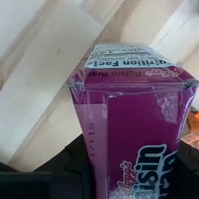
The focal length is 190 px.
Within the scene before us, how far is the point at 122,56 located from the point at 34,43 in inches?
4.62

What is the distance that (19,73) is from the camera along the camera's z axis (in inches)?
7.18

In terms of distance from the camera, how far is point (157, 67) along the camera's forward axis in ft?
0.223

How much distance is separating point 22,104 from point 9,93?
16mm

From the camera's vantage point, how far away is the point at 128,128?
0.061 metres

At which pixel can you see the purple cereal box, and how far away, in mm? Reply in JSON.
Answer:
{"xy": [133, 126], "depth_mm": 60}

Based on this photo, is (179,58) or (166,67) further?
(179,58)

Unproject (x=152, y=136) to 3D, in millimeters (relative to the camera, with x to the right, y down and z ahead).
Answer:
(17, 12, 61)

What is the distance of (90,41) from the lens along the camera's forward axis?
180 millimetres

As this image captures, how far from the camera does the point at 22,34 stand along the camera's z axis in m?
0.173

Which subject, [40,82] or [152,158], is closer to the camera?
[152,158]

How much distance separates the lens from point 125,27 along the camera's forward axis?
179mm

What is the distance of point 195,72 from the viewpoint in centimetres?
19.9

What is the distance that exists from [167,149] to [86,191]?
3.1 centimetres

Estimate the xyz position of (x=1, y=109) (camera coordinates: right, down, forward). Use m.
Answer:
(-0.094, 0.010, 0.191)

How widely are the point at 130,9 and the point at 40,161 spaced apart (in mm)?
178

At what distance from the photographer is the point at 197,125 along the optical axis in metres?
0.186

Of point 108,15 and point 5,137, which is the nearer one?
point 108,15
